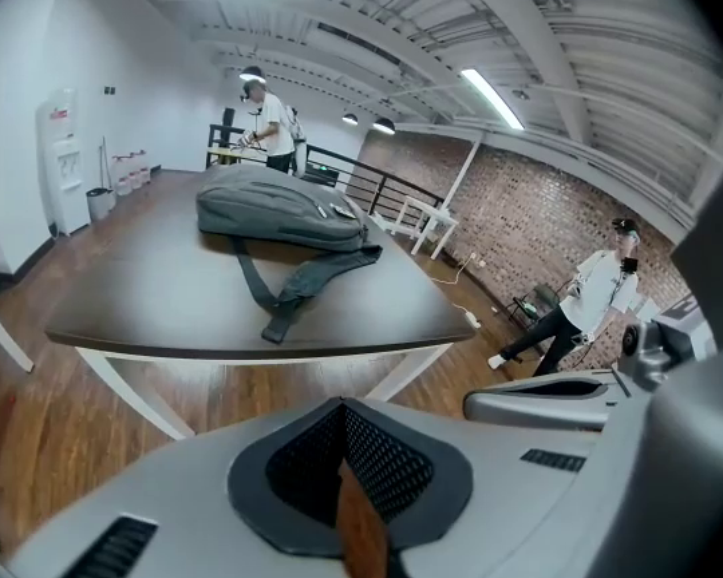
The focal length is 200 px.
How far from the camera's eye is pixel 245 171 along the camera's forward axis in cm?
44.6

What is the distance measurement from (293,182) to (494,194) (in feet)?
13.651

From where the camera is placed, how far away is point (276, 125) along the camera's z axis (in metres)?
1.625

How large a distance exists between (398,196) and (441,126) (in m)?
2.190

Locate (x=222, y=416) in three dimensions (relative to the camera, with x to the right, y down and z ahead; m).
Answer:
(-0.607, 0.572, 0.681)

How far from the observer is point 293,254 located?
0.443 meters

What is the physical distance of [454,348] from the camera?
5.908 feet

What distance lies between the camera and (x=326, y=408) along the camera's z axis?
89 millimetres

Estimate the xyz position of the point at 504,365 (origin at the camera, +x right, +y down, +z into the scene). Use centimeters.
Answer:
(158.9, 83.4, 192.3)

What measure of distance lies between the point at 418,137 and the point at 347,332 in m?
6.435

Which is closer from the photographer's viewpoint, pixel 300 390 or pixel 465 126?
pixel 300 390

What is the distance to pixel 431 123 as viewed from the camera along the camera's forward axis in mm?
4387

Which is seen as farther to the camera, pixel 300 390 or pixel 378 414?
pixel 300 390

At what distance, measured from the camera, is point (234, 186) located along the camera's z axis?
0.376 meters

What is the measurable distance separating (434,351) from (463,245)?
3.944 metres

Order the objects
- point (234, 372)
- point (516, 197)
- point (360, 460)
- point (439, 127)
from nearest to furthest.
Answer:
1. point (360, 460)
2. point (234, 372)
3. point (516, 197)
4. point (439, 127)

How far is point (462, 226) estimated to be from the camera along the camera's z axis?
12.675ft

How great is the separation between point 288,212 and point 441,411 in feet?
4.729

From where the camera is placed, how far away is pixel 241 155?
213.1cm

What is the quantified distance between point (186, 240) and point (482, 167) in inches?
189.27

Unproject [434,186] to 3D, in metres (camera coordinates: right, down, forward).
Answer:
(1.742, -2.410, 4.392)

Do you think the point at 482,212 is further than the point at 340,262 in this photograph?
Yes

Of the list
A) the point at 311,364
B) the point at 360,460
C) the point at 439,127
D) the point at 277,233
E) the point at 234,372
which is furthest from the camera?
the point at 439,127
